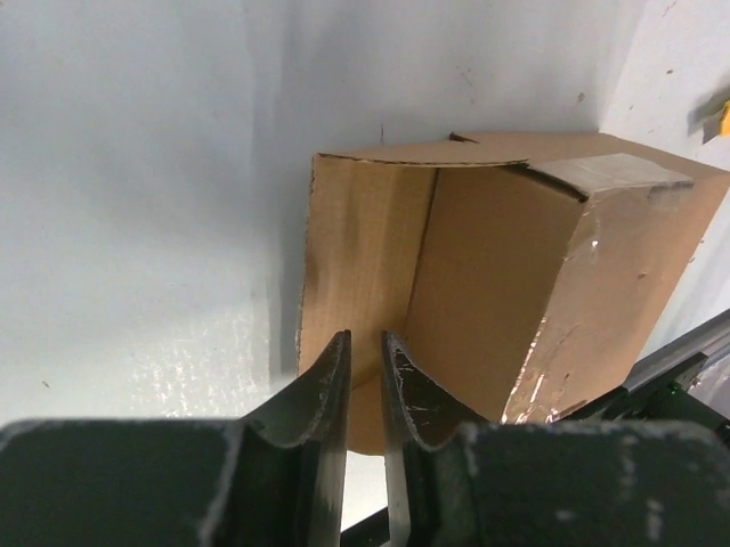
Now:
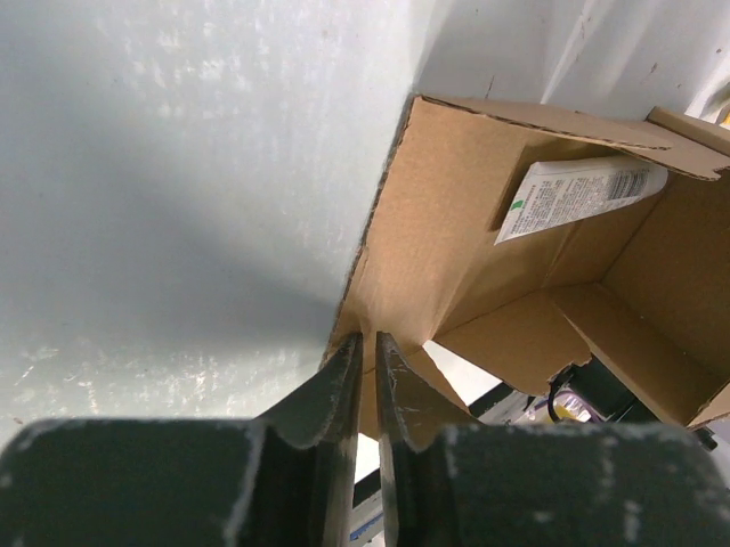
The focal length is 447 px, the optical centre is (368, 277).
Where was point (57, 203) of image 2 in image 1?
[55, 232]
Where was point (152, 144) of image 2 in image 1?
[109, 193]
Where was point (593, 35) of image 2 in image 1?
[483, 82]
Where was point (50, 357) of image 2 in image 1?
[62, 337]
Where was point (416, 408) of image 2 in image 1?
on the gripper
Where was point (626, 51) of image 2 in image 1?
[534, 90]
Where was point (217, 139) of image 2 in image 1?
[154, 188]
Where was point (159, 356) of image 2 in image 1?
[141, 345]
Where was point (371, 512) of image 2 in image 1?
out of view
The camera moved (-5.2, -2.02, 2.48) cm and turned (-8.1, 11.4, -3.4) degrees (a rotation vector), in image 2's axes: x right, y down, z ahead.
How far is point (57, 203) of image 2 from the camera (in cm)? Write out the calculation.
Same point in image 1: (55, 232)
Lens distortion: small
With the camera's turn undone = (55, 232) rotated by (8.1, -11.4, 3.4) degrees = (-109, 126)
Parallax in x = -109 - 57 = -166 px
Pixels from centre = -109 - 368 = -477 px
Depth = (focal length * move right - pixels from centre * move ahead) / parallax = (447 * (-5.2) - (-477) * 2.48) / (-166) = (-2324.4 - (-1182.96)) / (-166) = -1141.44 / (-166) = 6.9 cm
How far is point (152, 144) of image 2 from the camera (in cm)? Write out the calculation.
Same point in image 1: (109, 193)
Lens distortion: small
With the camera's turn undone = (109, 193) rotated by (8.1, -11.4, 3.4) degrees = (-34, 84)
Parallax in x = -34 - 152 = -186 px
Pixels from centre = -34 - 368 = -402 px
Depth = (focal length * move right - pixels from centre * move ahead) / parallax = (447 * (-5.2) - (-402) * 2.48) / (-186) = (-2324.4 - (-996.96)) / (-186) = -1327.44 / (-186) = 7.1 cm
